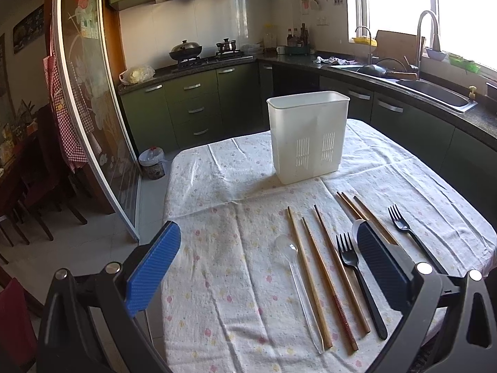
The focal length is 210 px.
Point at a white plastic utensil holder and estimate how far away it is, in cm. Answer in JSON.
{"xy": [308, 136], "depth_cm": 37.0}
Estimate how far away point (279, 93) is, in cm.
166.7
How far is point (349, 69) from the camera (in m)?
1.130
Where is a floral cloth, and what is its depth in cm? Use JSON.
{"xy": [235, 301], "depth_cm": 23.0}
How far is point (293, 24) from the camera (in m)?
1.881
